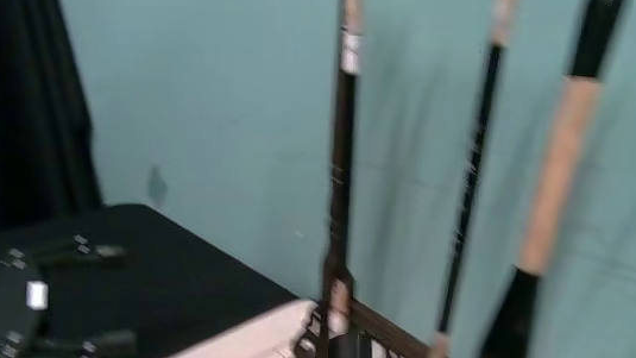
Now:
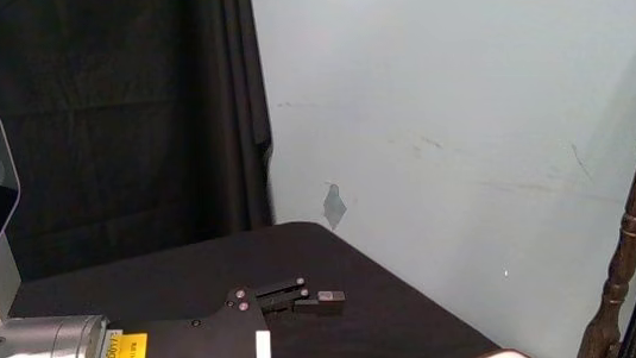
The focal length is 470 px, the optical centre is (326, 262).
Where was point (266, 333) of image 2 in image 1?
[41, 285]
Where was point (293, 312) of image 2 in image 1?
[75, 268]
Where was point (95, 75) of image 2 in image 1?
out of view
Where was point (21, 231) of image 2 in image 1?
out of view
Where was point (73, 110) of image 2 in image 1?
out of view
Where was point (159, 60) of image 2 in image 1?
out of view
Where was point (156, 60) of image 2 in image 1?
out of view
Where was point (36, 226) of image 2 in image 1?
out of view
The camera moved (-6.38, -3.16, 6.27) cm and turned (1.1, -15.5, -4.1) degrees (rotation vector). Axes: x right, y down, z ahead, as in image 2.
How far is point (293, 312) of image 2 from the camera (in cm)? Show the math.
In image 1: (75, 268)
Lens distortion: small
With the camera's turn undone = (75, 268) rotated by (-1.1, 15.5, 4.1) degrees = (221, 264)
Shift in x = 221 - 293 = -72 px
Pixels from centre = 221 - 326 = -105 px
Depth = (focal length · move right - pixels from centre · move ahead) / shift = (470 · (-6.38) - (-105) · 6.27) / (-72) = (-2998.6 - (-658.35)) / (-72) = -2340.25 / (-72) = 32.5 cm
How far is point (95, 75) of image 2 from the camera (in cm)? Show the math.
In image 1: out of view, so can't triangulate
Depth by eye ≈ 73.5 cm
